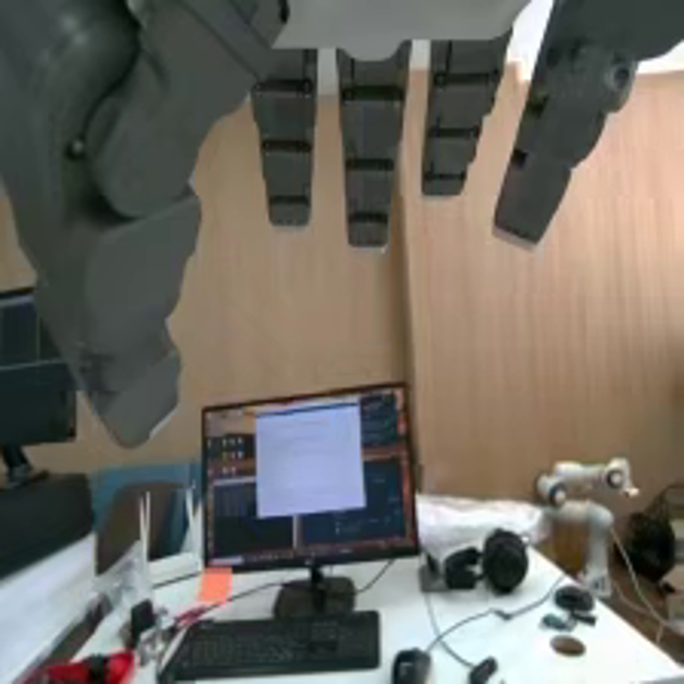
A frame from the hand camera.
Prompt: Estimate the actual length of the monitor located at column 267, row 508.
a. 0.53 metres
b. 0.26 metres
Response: a

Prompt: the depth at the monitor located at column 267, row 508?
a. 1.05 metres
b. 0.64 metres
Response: a

